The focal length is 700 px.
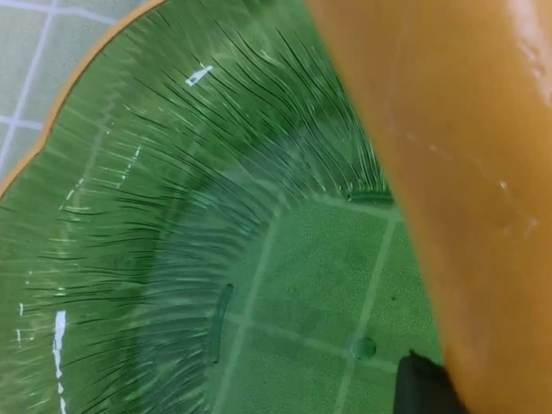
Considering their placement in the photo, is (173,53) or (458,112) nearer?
(458,112)

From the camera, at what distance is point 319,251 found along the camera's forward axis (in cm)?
24.6

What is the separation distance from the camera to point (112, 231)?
251 millimetres

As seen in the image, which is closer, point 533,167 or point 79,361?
point 533,167

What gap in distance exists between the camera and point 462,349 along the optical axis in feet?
0.300

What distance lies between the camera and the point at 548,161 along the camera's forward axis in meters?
0.080

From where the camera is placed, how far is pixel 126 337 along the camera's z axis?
0.250m

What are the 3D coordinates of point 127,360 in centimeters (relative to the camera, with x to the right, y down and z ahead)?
(-5.3, 5.5, 24.8)

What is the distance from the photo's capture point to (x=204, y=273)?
0.254m

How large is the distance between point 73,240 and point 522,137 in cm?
19.3

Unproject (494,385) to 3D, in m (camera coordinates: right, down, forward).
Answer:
(0.028, 0.023, 0.090)

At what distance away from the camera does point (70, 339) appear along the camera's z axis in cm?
24.3

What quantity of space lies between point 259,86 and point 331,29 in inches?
6.22

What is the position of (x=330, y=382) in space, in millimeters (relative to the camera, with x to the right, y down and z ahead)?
(18, 59, 232)

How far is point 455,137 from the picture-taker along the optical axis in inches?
3.29

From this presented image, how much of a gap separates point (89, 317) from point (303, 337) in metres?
0.076

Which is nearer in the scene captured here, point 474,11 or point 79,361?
point 474,11

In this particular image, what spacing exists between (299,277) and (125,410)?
0.253 feet

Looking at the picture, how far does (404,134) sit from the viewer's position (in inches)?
3.40

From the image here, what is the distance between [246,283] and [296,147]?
0.171 feet
